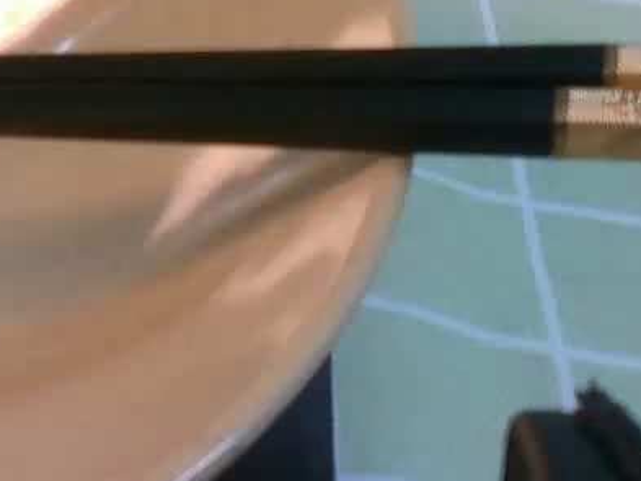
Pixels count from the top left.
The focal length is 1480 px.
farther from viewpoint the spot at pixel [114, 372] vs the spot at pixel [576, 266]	the spot at pixel [576, 266]
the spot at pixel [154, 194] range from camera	22 centimetres
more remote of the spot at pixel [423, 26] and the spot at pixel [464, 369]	the spot at pixel [423, 26]
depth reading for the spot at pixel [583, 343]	29 centimetres
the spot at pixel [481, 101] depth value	17 centimetres
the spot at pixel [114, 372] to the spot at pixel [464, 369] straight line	10 centimetres
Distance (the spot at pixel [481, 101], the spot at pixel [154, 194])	7 centimetres
